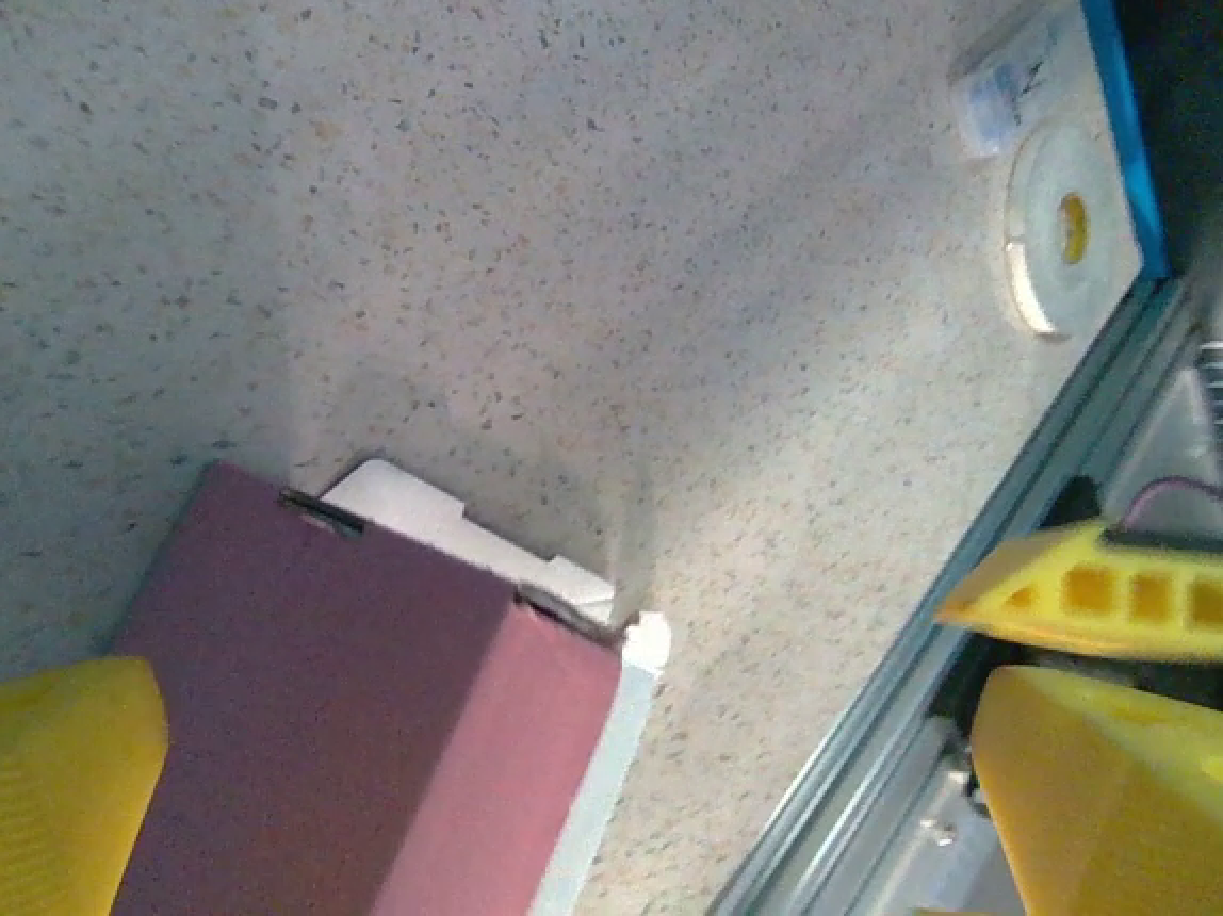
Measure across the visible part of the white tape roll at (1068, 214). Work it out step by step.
Actual span: about 12.1 cm
Edges: (1067, 124), (1067, 335)
Span in the image = 335 - 124 = 211 px
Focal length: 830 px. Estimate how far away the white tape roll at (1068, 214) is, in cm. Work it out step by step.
Distance from the camera = focal length * actual span / span in the image = 830 * 12.1 / 211 = 47.6 cm
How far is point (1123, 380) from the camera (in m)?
0.562
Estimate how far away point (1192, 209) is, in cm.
58.2
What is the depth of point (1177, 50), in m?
0.533
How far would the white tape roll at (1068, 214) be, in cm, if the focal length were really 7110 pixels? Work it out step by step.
Distance from the camera = focal length * actual span / span in the image = 7110 * 12.1 / 211 = 407.7 cm
